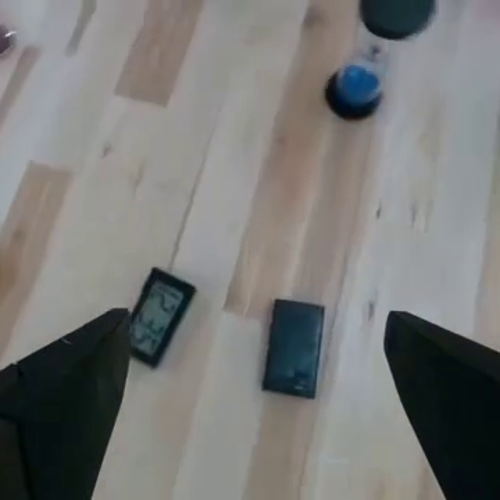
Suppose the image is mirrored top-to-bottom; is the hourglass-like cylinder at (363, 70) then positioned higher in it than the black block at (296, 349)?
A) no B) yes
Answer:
A) no
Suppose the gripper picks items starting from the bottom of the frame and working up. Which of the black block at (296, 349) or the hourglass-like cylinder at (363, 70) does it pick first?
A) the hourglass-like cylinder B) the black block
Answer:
B) the black block
